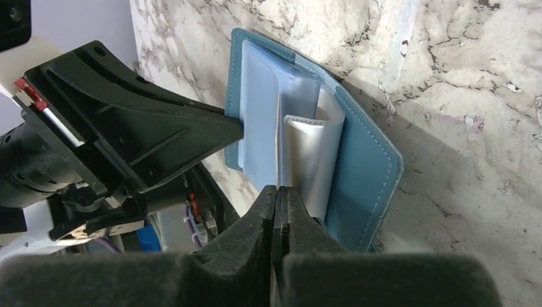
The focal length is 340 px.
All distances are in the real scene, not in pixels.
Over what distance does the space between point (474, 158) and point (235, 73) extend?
0.496 ft

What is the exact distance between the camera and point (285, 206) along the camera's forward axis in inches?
4.51

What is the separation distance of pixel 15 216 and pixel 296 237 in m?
0.303

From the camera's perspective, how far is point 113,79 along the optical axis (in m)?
0.235

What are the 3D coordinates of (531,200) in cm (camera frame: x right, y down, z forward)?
(7.7, 1.4, 9.5)

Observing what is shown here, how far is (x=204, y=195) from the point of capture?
399 mm

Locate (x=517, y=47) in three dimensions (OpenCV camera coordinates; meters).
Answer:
(0.068, -0.029, 0.088)

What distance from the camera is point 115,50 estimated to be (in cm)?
59.7

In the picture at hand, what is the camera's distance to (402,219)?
14.4 cm

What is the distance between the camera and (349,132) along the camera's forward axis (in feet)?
0.484

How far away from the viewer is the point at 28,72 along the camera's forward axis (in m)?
0.204

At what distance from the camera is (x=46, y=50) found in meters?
0.238

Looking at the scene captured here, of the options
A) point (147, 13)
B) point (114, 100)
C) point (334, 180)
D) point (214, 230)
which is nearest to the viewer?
point (334, 180)

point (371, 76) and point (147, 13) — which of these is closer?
point (371, 76)

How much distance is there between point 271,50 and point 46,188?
0.196m

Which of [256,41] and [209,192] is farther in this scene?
[209,192]

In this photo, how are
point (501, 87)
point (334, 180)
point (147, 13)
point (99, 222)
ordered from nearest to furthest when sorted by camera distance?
point (501, 87) < point (334, 180) < point (99, 222) < point (147, 13)

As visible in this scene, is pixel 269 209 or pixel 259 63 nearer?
pixel 269 209

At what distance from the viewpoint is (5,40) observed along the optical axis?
21.3 cm

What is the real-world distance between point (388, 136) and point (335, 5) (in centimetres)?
6.1

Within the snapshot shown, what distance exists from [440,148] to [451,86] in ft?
0.074

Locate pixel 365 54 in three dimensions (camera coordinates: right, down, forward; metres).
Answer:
(0.039, -0.041, 0.139)

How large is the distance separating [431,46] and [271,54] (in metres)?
0.096
